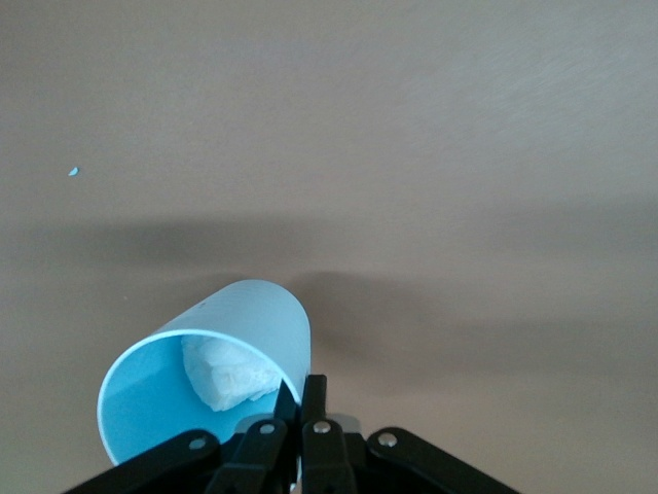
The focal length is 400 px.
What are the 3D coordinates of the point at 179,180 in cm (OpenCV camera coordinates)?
(-9.6, -4.3, 24.9)

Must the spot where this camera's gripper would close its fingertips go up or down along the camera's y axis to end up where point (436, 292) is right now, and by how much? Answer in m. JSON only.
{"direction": "up", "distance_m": 0.032}

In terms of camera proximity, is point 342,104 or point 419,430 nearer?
point 342,104

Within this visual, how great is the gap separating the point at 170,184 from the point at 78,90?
0.259ft

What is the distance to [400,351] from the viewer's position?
0.261 m

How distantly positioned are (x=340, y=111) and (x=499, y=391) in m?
0.205

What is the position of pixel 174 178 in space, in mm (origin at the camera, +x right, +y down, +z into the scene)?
(-99, -44, 249)

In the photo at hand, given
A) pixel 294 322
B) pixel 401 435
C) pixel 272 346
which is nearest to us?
pixel 401 435

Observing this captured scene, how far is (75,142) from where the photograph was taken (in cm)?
25.0

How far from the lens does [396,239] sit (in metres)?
0.245

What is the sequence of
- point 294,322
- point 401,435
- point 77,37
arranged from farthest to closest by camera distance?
point 77,37 > point 294,322 > point 401,435

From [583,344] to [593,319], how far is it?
0.017m

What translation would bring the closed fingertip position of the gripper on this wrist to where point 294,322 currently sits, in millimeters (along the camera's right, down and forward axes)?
(-7, -24, 30)

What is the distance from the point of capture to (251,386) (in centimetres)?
20.0

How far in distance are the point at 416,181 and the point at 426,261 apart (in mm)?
50

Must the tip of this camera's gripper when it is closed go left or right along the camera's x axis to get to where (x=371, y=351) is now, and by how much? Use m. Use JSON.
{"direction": "right", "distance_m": 0.037}

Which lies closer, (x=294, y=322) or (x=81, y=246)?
(x=294, y=322)

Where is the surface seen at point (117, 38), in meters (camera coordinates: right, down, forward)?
(-0.127, -0.125, 0.234)

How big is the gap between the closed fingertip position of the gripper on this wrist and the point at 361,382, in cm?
11.3

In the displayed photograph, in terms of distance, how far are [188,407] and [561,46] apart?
0.268 m

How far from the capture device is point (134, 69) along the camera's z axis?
0.237m

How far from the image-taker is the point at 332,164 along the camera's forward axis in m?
0.238

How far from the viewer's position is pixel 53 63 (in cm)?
24.1

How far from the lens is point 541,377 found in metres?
0.255

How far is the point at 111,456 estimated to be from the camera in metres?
0.145

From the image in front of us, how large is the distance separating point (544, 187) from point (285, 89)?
0.161 m
